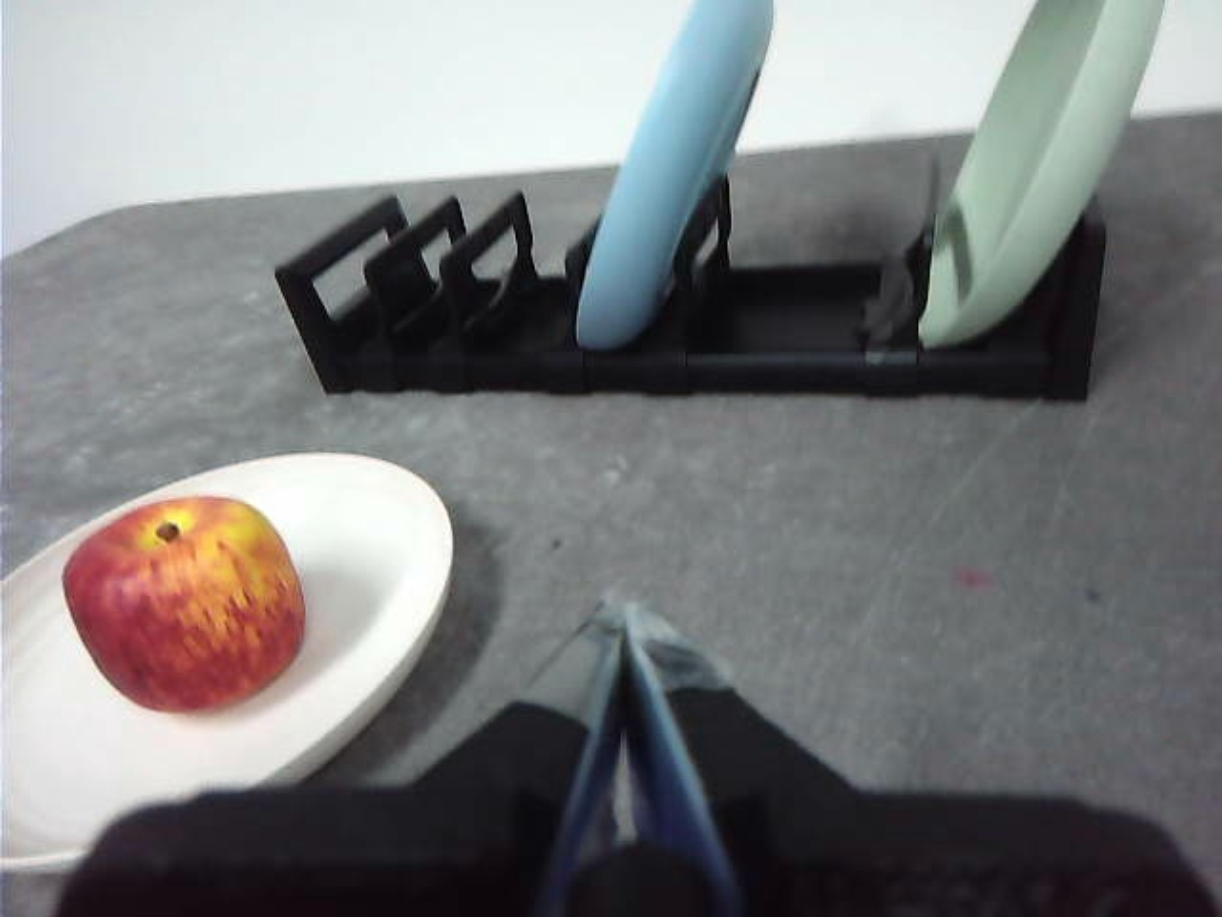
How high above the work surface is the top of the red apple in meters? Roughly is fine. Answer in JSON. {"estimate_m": 0.07}
